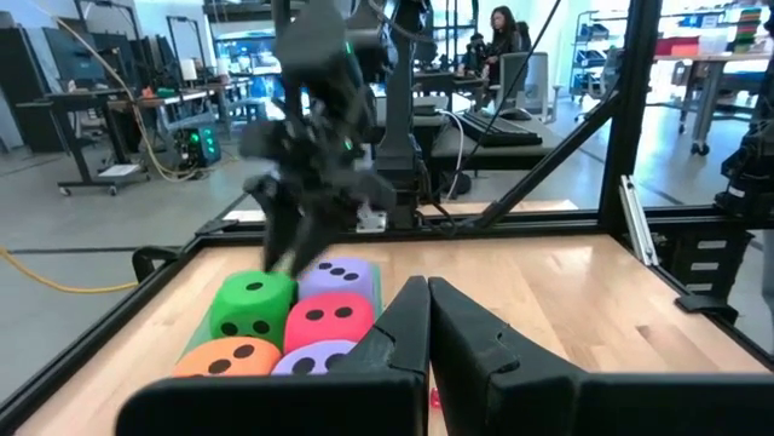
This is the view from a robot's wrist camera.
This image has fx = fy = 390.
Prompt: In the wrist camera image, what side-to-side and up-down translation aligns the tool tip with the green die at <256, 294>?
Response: Left by 15.0cm, down by 15.4cm.

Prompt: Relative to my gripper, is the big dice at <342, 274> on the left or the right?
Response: Left.

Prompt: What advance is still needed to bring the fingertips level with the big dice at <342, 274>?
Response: Approximately 29.6cm.

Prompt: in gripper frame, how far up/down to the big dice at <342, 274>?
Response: Down by 14.9cm.

